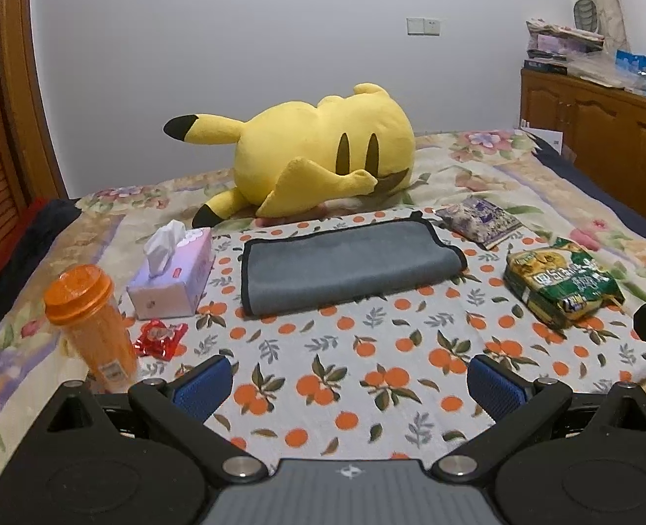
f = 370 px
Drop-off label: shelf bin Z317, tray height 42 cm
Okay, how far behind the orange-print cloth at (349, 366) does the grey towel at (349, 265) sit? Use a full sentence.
The grey towel at (349, 265) sits deeper in the scene than the orange-print cloth at (349, 366), by 14.2 cm.
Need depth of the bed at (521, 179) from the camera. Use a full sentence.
From where the picture was taken, the bed at (521, 179) is about 81.2 cm away.
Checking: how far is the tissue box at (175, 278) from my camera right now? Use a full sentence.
The estimated depth of the tissue box at (175, 278) from the camera is 44.9 cm.
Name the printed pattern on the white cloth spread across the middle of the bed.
Oranges and leaves
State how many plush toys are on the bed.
One plush toy
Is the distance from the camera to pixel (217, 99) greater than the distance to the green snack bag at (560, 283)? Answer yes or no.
yes
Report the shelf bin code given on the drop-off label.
The shelf bin code is Z317.
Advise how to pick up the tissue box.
Grip the cardboard sides gently so the box isn't crushed, and avoid pulling on the tissue sticking out.
